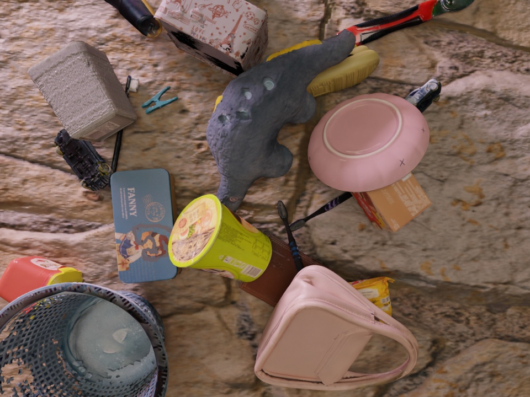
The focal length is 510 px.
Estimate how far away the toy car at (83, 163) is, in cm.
77.1
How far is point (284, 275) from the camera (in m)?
0.80
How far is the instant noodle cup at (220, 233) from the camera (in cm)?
75.4
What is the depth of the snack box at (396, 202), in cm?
80.2
